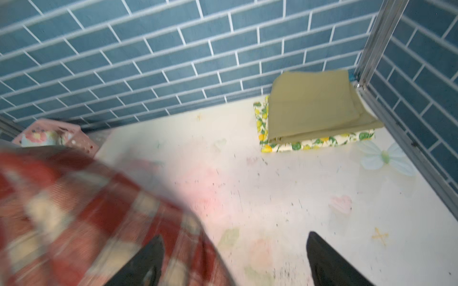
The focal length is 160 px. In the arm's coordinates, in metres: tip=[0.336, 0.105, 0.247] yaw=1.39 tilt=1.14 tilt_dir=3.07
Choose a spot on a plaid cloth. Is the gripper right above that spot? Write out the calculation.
Plaid cloth: at (80, 218)
Going straight down, the gripper lands at: (261, 268)
Error right in the image ~ -0.198 m
Error up in the image ~ 0.040 m
Image right, in the arm's axes = (cos(yaw), sin(yaw)) = (cos(1.39), sin(1.39)) = (0.180, 0.984)
Image up, in the arm's axes = (-sin(yaw), cos(yaw)) = (-0.984, 0.180)
Move = error right * image right + error up * image up = -0.198 * (0.180, 0.984) + 0.040 * (-0.984, 0.180) = (-0.075, -0.188) m
Goal = tip + move = (0.336, 0.105) + (-0.075, -0.188) = (0.261, -0.083) m
Distance to move = sqrt((-0.075)**2 + (-0.188)**2) = 0.202 m
Lined up (within 0.02 m)? 0.202 >= 0.02, so no
